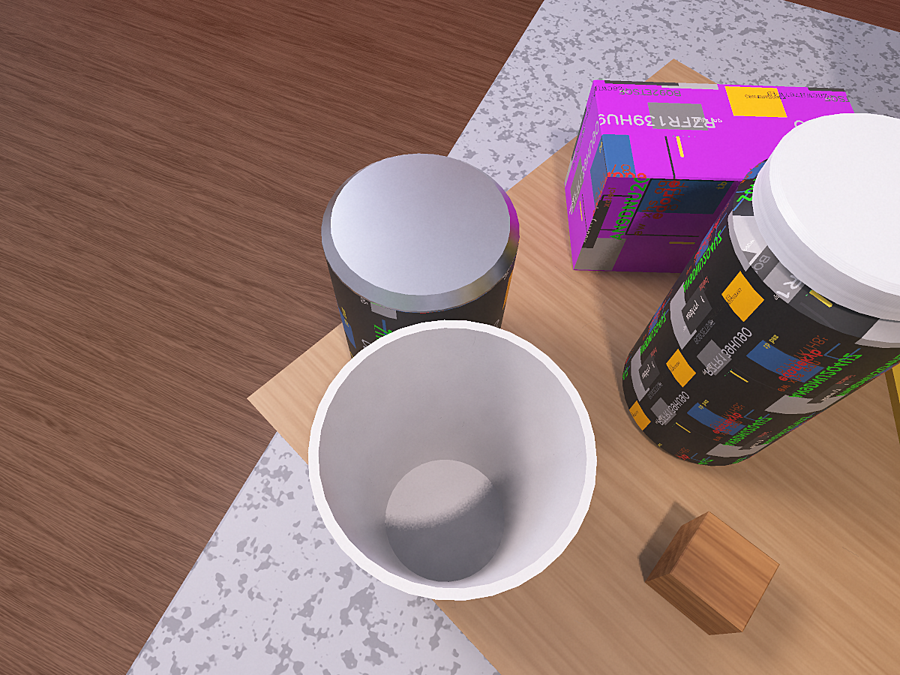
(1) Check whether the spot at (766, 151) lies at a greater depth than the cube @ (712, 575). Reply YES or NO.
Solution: YES.
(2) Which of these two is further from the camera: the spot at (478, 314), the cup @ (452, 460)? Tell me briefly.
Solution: It would be the cup @ (452, 460).
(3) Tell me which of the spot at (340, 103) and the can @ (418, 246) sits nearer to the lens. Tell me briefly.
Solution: The can @ (418, 246) is nearer.
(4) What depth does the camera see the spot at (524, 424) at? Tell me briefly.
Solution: It's about 22.5cm away.
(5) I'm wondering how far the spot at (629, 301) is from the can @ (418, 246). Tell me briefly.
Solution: roughly 16.6cm
